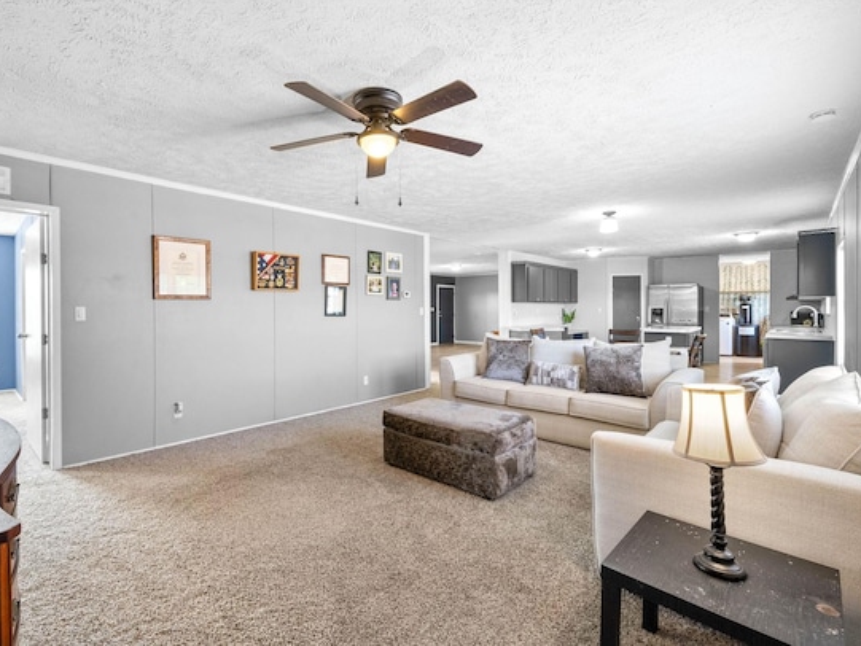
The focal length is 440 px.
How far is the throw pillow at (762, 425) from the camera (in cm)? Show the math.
Opposite edges: (761, 385), (770, 458)
Real size ~ 31.2 cm
Size in pixels = sqrt((770 - 761)**2 + (458 - 385)**2) = 74 px
Distance from the camera = focal length * real size / size in pixels = 440 * 31.2 / 74 = 185.5 cm
